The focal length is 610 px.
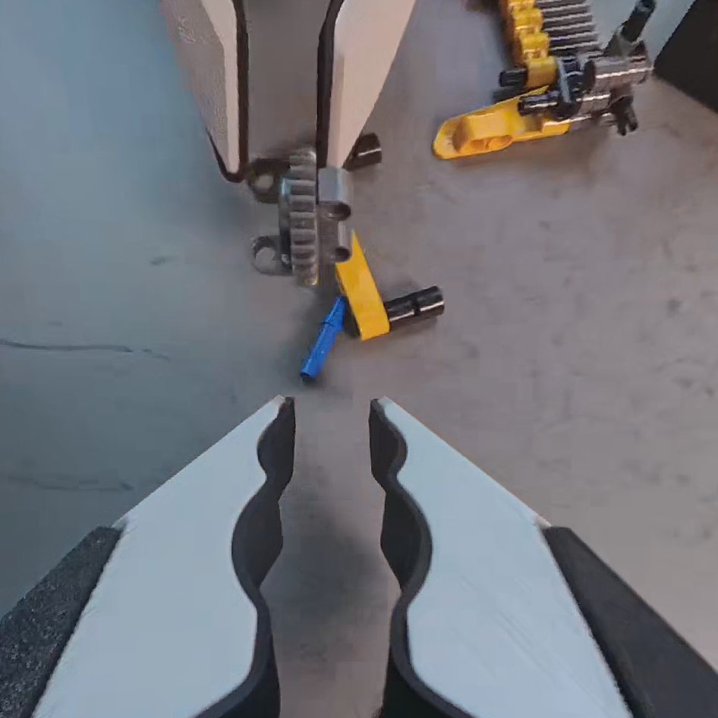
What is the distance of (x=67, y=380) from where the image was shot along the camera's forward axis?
16.0 cm

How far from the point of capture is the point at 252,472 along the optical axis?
0.104 metres

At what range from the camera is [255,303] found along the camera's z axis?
0.172 metres

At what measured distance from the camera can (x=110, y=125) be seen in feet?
0.611

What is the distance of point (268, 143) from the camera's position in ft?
0.620

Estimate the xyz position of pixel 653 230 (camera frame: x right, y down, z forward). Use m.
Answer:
(0.084, -0.034, 0.189)

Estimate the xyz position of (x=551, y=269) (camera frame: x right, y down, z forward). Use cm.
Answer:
(5.4, -2.2, 18.3)

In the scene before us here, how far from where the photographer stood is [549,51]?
19.8 centimetres

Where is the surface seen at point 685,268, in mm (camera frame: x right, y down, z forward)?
(93, -23, 186)

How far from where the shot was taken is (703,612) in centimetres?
15.2

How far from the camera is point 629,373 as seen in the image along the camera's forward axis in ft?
0.570

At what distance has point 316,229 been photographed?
0.133 metres
